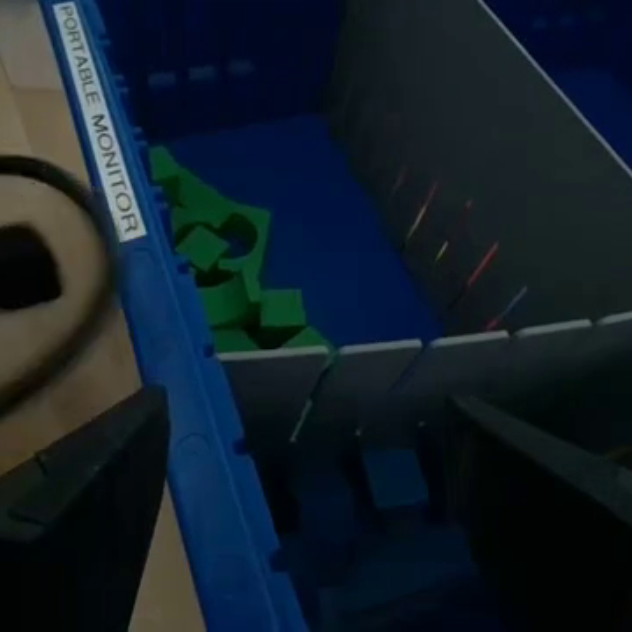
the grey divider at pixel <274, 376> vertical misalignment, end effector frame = 0.033m down
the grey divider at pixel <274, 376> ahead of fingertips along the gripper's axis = 0.082m
